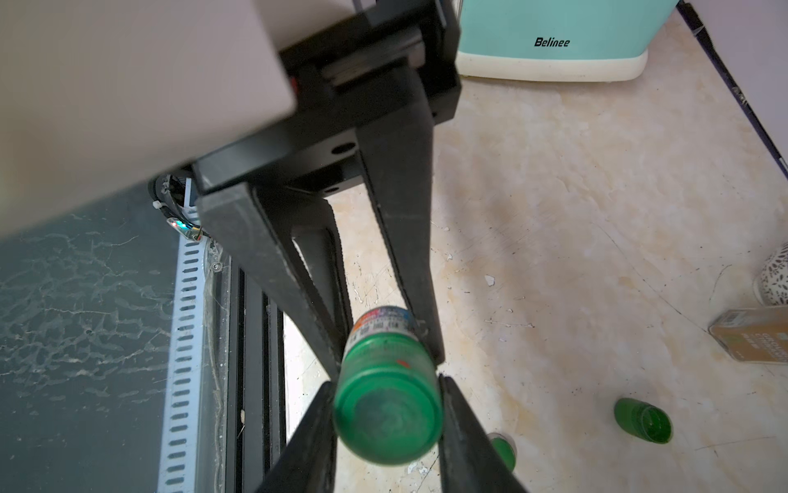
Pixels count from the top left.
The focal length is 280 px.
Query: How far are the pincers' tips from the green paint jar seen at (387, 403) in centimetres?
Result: About 1.9 centimeters straight-line.
